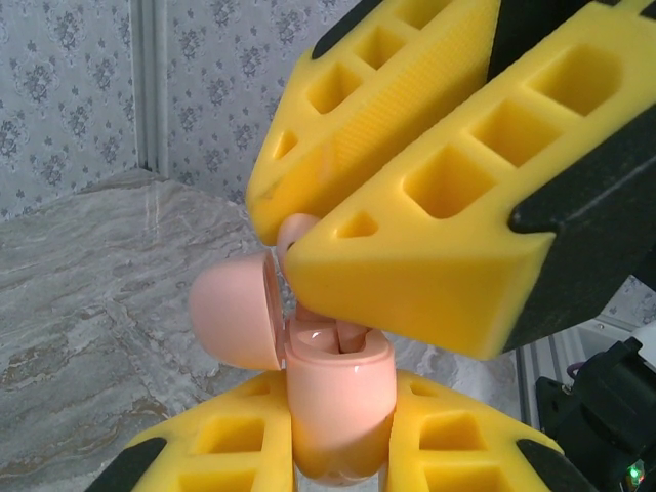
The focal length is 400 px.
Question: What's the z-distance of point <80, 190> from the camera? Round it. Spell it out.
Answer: Sixty-five centimetres.

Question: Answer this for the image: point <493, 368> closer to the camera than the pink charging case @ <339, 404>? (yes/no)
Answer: No.

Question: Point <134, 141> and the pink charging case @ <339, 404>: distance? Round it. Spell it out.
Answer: Eighty-two centimetres.

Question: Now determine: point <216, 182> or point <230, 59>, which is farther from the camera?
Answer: Point <216, 182>.

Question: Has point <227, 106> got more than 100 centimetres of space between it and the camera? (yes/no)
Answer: No.

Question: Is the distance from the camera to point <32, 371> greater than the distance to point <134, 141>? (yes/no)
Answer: No.

